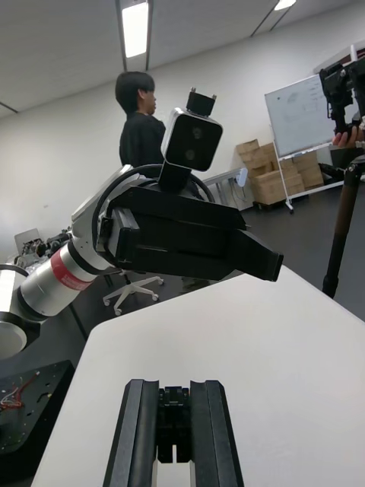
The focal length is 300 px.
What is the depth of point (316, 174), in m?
4.805
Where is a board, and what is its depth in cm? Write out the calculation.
Pixel: (300, 116)
Opposite edges: (289, 86), (309, 149)
Size in the image = √((309 − 289)² + (149 − 86)²) = 66 px
Physical size ≈ 94.6 cm
Distance = focal length × physical size ÷ size in the image = 300 × 94.6 ÷ 66 = 430.0 cm
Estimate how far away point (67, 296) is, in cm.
43.7
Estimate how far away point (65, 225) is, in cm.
496.8
